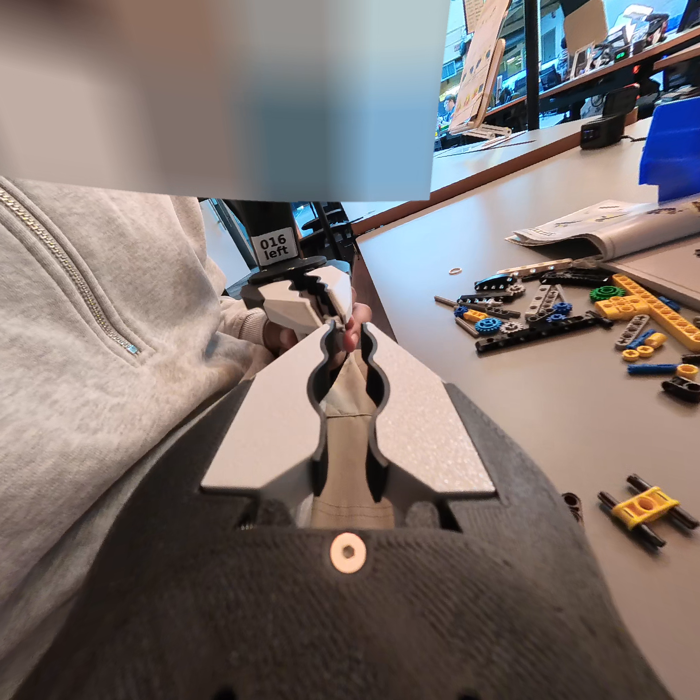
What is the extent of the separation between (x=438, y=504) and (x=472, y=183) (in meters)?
0.911

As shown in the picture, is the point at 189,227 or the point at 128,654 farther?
the point at 189,227

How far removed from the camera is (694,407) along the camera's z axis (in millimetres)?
153

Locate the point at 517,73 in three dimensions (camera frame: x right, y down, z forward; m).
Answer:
(2.413, -3.979, 4.231)

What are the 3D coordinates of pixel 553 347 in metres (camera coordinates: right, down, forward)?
(0.155, -0.002, 0.223)

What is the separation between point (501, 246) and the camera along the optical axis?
410 millimetres

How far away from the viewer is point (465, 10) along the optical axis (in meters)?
3.416

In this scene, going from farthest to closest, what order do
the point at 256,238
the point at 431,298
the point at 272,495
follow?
the point at 431,298 > the point at 256,238 > the point at 272,495

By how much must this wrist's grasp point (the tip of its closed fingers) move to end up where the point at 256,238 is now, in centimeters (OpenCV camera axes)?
(-8.6, -8.7, 11.5)

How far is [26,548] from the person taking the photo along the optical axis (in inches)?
4.24

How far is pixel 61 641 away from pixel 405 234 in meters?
0.696

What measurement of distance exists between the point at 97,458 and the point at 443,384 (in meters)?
0.149

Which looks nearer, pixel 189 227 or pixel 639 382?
pixel 639 382

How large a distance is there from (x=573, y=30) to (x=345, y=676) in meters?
3.355

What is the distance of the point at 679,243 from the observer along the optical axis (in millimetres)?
255

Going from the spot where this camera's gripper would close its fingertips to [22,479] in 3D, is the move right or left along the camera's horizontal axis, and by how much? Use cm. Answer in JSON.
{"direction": "left", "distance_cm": 12.0}

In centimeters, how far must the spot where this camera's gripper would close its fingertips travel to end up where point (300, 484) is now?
9.6

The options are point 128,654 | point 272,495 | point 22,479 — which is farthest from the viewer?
point 22,479

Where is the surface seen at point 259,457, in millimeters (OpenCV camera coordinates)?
(-22, 26, 70)

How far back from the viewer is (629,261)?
0.257 meters

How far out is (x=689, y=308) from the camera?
207 millimetres

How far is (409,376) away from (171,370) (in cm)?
17.5

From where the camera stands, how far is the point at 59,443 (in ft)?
0.394

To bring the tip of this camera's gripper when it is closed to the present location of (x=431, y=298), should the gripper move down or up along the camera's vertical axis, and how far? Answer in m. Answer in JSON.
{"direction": "up", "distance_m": 0.048}

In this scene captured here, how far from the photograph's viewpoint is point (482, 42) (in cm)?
109.3

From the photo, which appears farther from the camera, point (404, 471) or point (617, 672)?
point (404, 471)

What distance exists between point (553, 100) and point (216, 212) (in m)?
4.190
